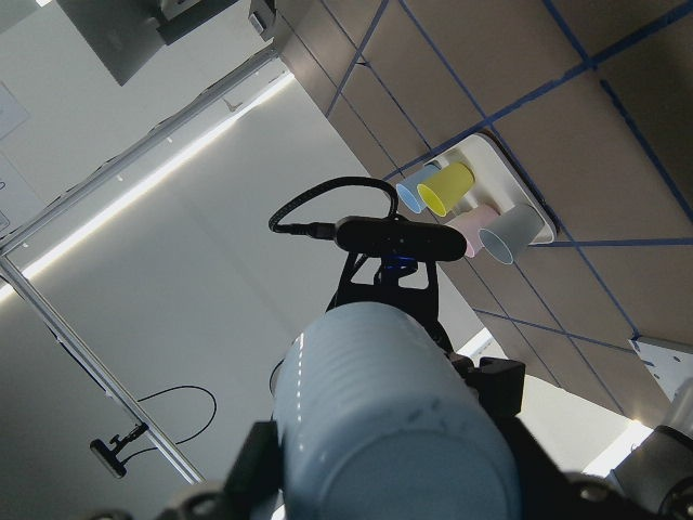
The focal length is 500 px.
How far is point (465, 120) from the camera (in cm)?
81.3
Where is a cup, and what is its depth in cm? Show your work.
Pixel: (515, 228)
Endpoints: (489, 252), (533, 209)
Apparent size = sqrt((533 - 489)^2 + (252 - 209)^2) = 62 px
Actual size: about 10.4 cm
Distance from the camera = focal length * actual size / apparent size = 500 * 10.4 / 62 = 83.9 cm
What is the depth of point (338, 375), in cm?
13.9
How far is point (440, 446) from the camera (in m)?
0.117
